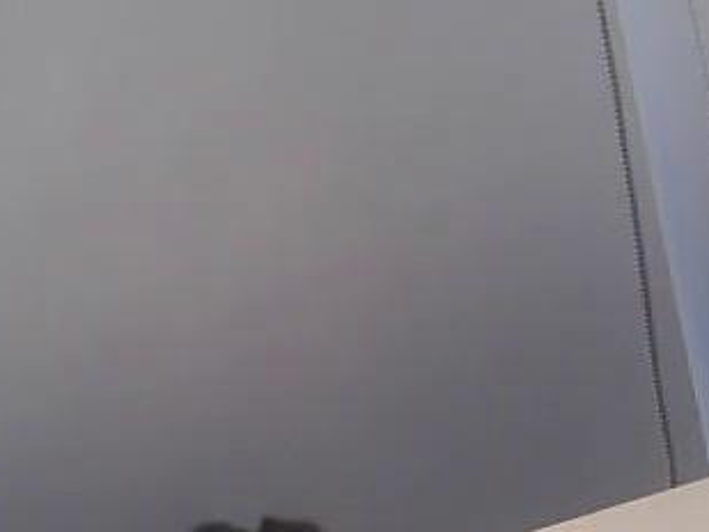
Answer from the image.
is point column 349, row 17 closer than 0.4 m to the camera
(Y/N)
N
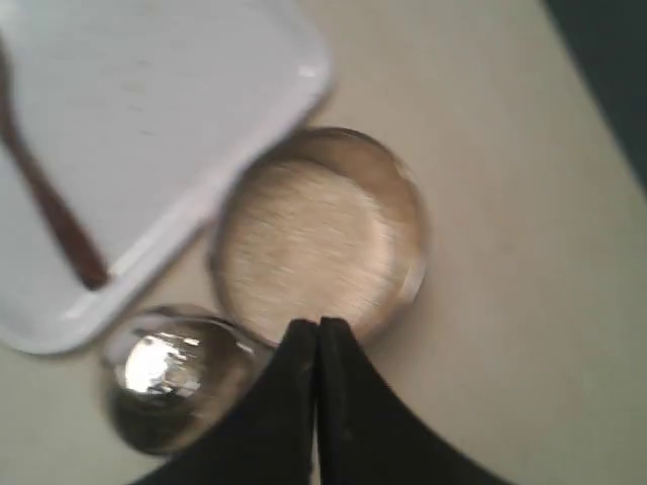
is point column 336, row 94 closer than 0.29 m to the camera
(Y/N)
N
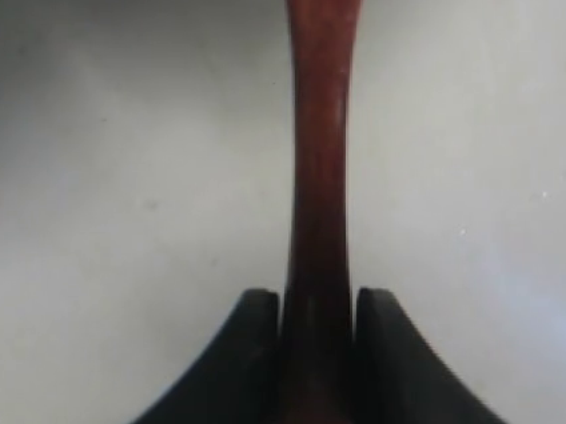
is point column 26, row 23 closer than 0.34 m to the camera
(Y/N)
Y
